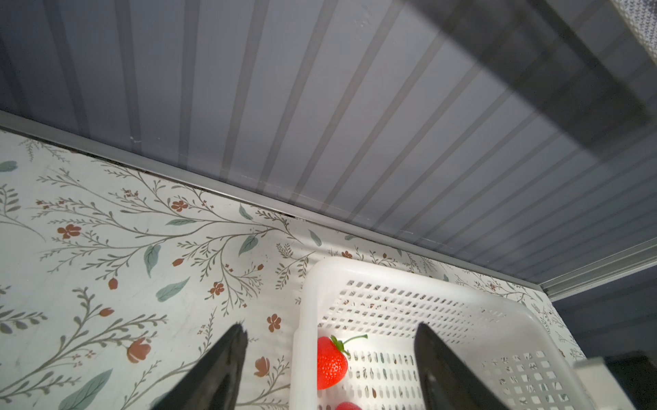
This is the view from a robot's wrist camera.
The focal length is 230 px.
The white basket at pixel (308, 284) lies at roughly 18 centimetres from the camera.
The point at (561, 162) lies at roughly 35 centimetres from the camera.
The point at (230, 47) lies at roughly 23 centimetres from the camera.
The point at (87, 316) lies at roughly 19 centimetres from the camera.
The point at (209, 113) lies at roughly 28 centimetres from the camera.
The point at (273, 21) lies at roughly 22 centimetres from the camera.
